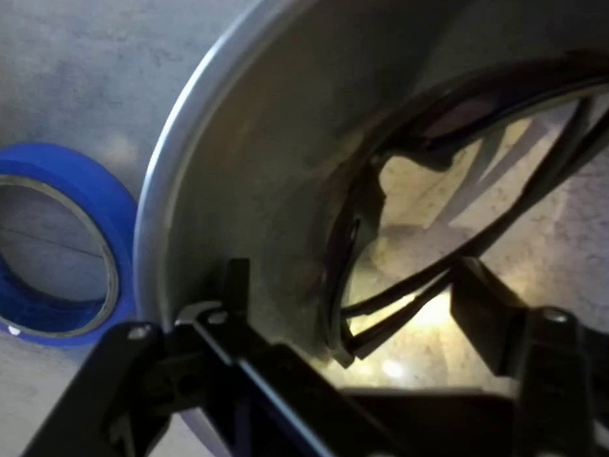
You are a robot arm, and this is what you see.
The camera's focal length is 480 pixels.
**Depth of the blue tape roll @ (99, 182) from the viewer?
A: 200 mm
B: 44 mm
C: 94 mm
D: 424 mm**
A

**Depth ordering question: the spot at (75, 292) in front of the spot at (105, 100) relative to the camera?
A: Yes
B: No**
B

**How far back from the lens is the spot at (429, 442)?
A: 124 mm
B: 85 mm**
B

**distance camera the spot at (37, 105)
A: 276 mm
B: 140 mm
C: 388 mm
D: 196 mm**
D

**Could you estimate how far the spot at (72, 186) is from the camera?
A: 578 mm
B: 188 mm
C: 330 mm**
B

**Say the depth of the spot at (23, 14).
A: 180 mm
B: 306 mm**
A

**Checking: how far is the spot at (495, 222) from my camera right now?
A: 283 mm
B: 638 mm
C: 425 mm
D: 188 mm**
D

